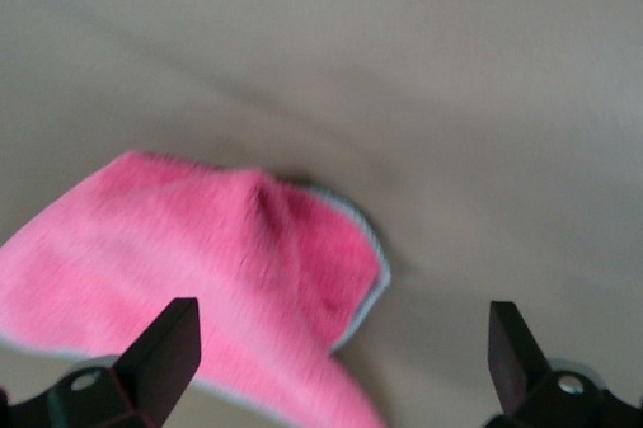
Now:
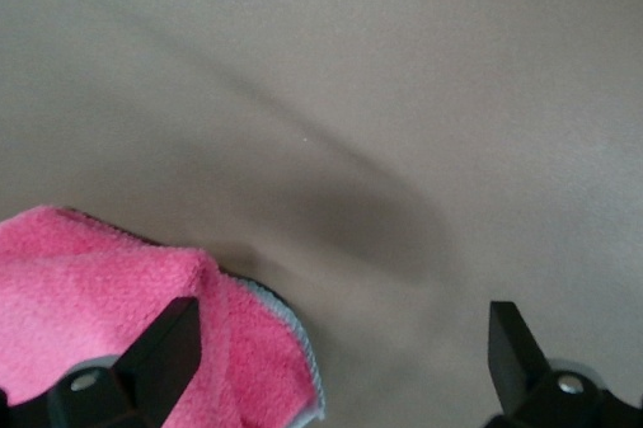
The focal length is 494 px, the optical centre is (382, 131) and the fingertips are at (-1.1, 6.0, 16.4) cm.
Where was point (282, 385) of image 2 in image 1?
[352, 268]
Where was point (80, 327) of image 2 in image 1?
[173, 242]
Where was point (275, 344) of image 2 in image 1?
[340, 234]
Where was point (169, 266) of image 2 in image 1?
[232, 186]
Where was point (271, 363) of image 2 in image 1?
[339, 251]
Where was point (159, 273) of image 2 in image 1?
[225, 193]
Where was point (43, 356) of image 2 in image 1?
[154, 268]
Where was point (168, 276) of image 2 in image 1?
[231, 195]
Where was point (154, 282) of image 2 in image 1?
[222, 201]
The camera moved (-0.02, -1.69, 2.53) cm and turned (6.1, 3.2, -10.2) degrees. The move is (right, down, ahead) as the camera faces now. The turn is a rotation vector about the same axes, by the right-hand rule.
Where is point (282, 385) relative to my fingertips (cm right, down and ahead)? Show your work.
In image 1: (352, 268)
Lens distortion: small
Without the rotation = (352, 268) rotated by (-6.1, -3.2, 10.2) degrees = (293, 317)
Parallax in y = 317 − 385 = -68 px
Pixels from centre = 317 − 131 = 186 px
Depth = (focal length × move down − pixels from centre × move ahead) / parallax = (494 × (-1.69) − 186 × 2.53) / (-68) = (-834.86 − 470.58) / (-68) = -1305.44 / (-68) = 19.2 cm
Right of the camera = (x − centre x) × depth / focal length = (282 − 382) × 19.2 / 494 = -3.9 cm
Down from the camera = (y − centre y) × depth / focal length = (385 − 131) × 19.2 / 494 = 9.9 cm
From the fingertips = (right, down, depth) − fingertips = (-3.9, 9.9, 19.2) − (-1.1, 6.0, 16.4) = (-2.8, 3.9, 2.8) cm
Is that point where the fingertips would close? no
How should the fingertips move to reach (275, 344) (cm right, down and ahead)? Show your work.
In image 1: (340, 234)
Lens distortion: small
Without the rotation = (340, 234) rotated by (-6.1, -3.2, 10.2) degrees = (288, 279)
Parallax in y = 279 − 344 = -65 px
Pixels from centre = 279 − 131 = 148 px
Depth = (focal length × move down − pixels from centre × move ahead) / parallax = (494 × (-1.69) − 148 × 2.53) / (-65) = (-834.86 − 374.44) / (-65) = -1209.3 / (-65) = 18.6 cm
Right of the camera = (x − centre x) × depth / focal length = (275 − 382) × 18.6 / 494 = -4.0 cm
Down from the camera = (y − centre y) × depth / focal length = (344 − 131) × 18.6 / 494 = 8.0 cm
From the fingertips = (right, down, depth) − fingertips = (-4.0, 8.0, 18.6) − (-1.1, 6.0, 16.4) = (-2.9, 2.0, 2.2) cm
Is that point where the fingertips would close? no
